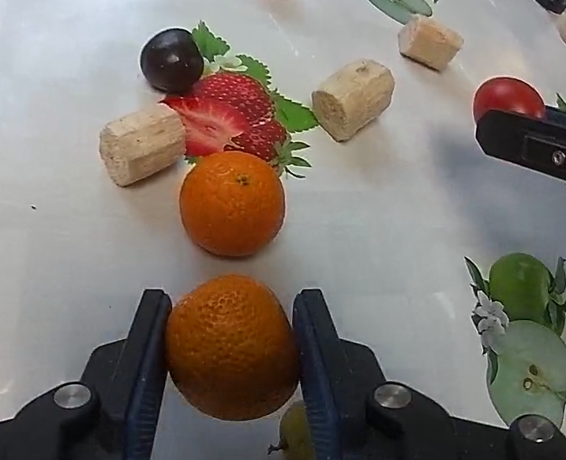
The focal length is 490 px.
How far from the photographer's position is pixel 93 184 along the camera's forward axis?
17.1 cm

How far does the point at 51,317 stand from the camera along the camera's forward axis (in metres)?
0.143

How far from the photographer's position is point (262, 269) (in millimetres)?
176

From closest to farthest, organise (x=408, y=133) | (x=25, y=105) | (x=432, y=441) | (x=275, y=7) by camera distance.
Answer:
(x=432, y=441), (x=25, y=105), (x=408, y=133), (x=275, y=7)

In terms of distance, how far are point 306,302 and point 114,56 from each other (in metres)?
0.155

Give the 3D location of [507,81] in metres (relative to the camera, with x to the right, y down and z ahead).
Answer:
(0.097, -0.060, 0.185)

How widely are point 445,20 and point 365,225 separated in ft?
0.681

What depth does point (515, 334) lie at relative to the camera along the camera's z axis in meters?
0.198

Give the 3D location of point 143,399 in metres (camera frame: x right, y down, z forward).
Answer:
(-0.025, 0.031, 0.082)

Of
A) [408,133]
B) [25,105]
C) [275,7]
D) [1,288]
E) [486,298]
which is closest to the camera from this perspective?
[1,288]

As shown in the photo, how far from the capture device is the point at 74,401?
7.4 centimetres

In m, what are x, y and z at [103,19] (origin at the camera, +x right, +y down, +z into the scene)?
(-0.089, -0.104, 0.214)

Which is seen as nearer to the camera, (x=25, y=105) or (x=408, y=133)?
(x=25, y=105)

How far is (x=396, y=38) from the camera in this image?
0.924 feet

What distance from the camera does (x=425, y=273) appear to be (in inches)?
7.82

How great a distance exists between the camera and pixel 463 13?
1.097ft

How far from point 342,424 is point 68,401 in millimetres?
46

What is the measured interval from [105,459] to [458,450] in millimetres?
56

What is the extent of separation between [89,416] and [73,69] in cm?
16.9

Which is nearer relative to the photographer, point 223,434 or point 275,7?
point 223,434

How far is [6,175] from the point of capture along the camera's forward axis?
16.0cm

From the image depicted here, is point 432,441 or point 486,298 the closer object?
point 432,441

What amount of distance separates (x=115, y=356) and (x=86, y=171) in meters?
0.103
